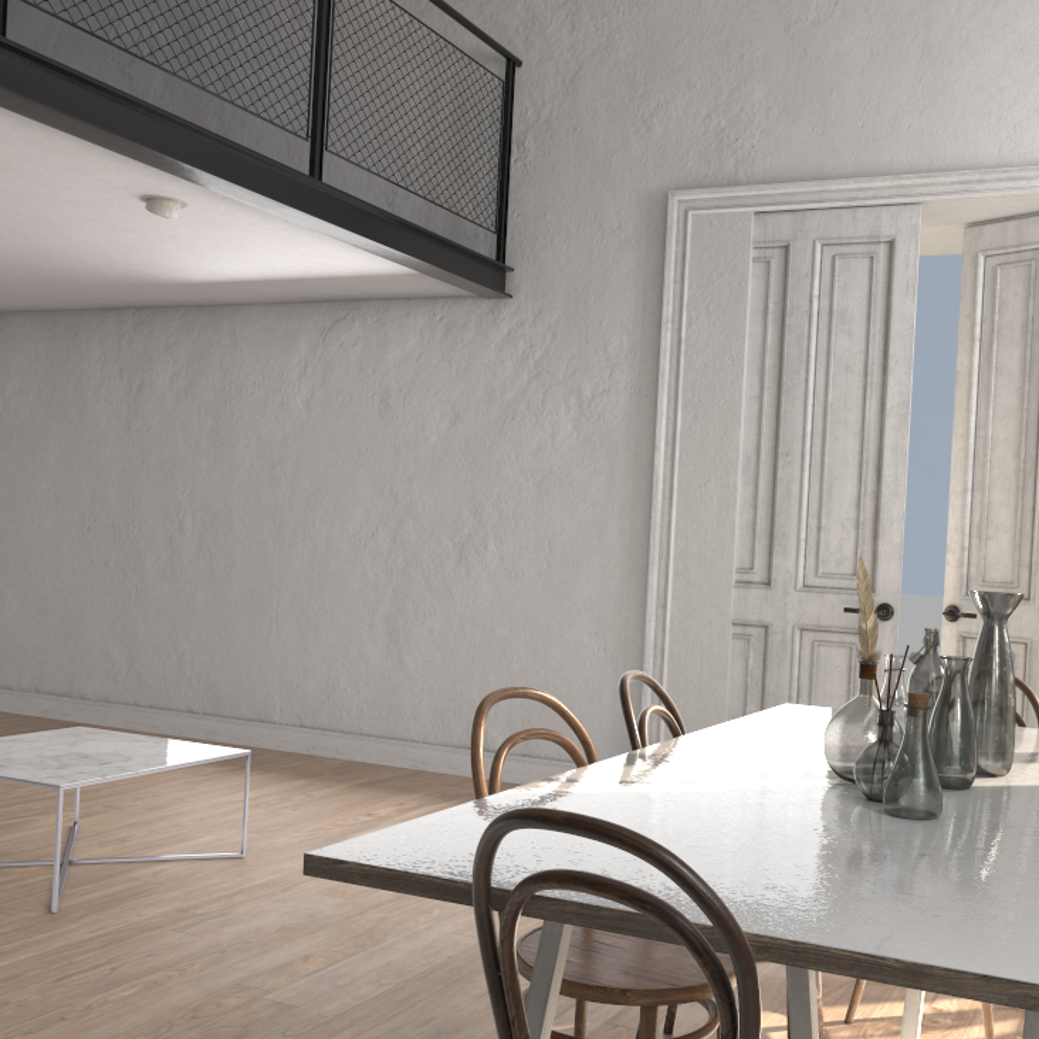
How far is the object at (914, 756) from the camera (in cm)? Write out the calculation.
Edges: (912, 691), (912, 819)
Real size ≈ 22.0 cm
Size in the image = 819 - 691 = 128 px
Focal length ≈ 1260 px
Distance from the camera = focal length × real size / size in the image = 1260 × 22.0 / 128 = 216.6 cm
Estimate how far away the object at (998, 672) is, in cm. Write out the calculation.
Edges: (996, 591), (991, 776)
Real size ≈ 38.9 cm
Size in the image = √((996 - 991)² + (776 - 591)²) = 185 px
Distance from the camera = focal length × real size / size in the image = 1260 × 38.9 / 185 = 264.9 cm
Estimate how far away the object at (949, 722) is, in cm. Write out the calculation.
Edges: (946, 656), (958, 789)
Real size ≈ 26.3 cm
Size in the image = √((958 - 946)² + (789 - 656)²) = 134 px
Distance from the camera = focal length × real size / size in the image = 1260 × 26.3 / 134 = 247.3 cm
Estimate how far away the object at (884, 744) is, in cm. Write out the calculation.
Edges: (907, 647), (865, 797)
Real size ≈ 28.5 cm
Size in the image = √((907 - 865)² + (797 - 647)²) = 156 px
Distance from the camera = focal length × real size / size in the image = 1260 × 28.5 / 156 = 230.2 cm
